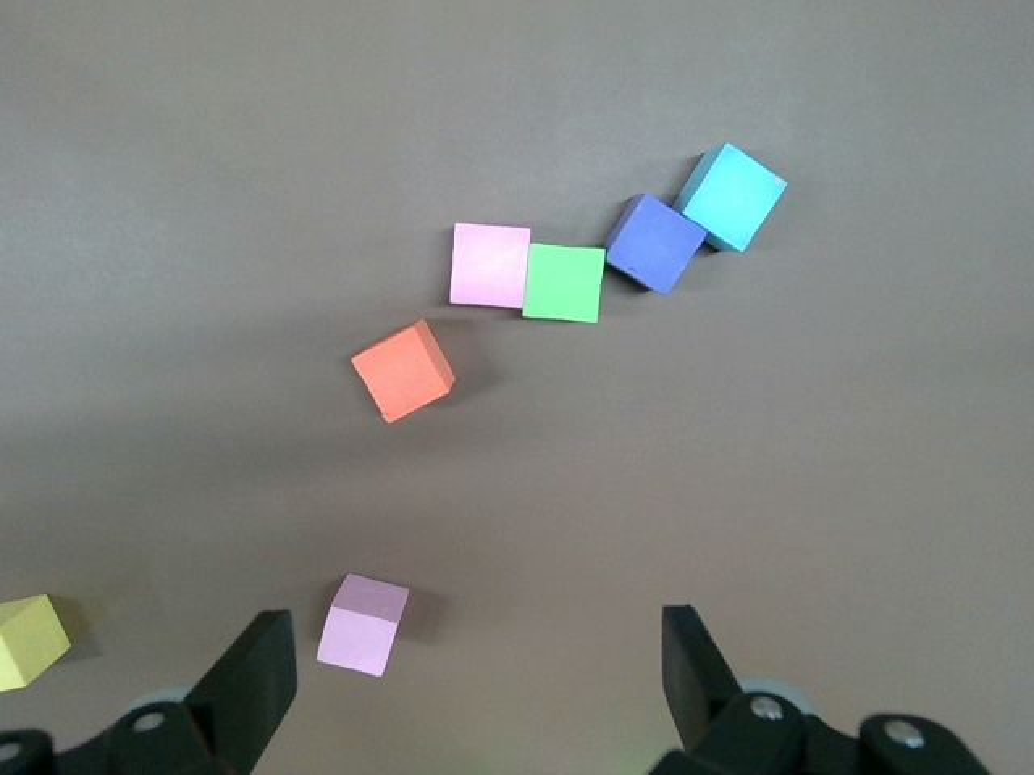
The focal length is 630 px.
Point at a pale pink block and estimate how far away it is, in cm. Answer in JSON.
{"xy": [490, 254], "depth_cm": 48.6}
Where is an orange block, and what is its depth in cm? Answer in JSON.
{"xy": [407, 372], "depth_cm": 50.8}
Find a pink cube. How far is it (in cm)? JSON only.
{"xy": [364, 617], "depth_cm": 56.5}
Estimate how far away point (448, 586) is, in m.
0.622
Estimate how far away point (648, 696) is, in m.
0.649
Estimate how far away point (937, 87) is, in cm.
50.9
